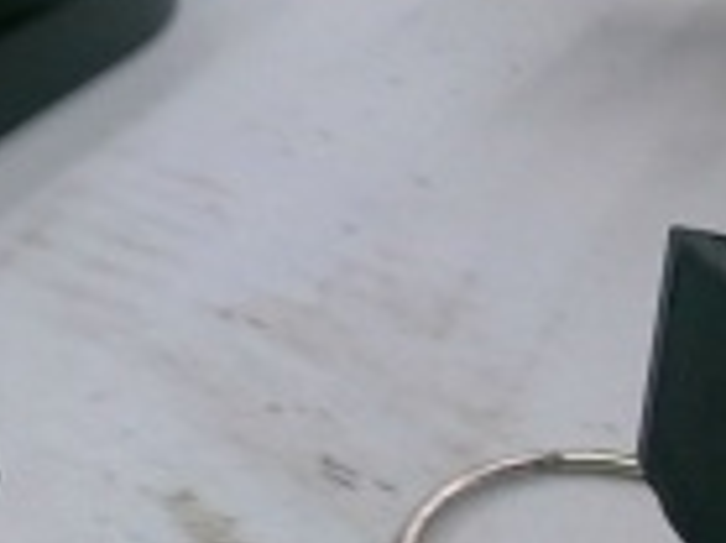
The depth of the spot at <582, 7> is 42.3 cm.
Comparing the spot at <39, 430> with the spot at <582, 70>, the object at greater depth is the spot at <582, 70>.
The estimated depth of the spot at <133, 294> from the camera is 26.1 cm.
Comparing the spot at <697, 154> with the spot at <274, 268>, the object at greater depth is the spot at <697, 154>.
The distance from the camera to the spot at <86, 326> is 25.0 cm.
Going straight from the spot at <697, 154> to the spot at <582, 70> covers 5.4 cm.
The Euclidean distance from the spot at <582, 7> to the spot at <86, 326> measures 24.6 cm.
